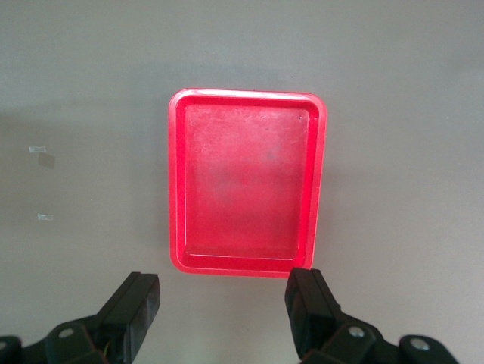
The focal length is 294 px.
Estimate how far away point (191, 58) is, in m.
0.498
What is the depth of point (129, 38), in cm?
49.4
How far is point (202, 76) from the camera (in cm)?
50.3
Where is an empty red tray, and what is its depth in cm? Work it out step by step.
Location: (245, 182)
Edges: (241, 275), (248, 91)
Span in pixels = √((248 - 241)² + (275 - 91)²) = 184 px
Physical span ≈ 33.0 cm
Depth = focal length · physical span / span in pixels = 294 · 33.0 / 184 = 52.7 cm
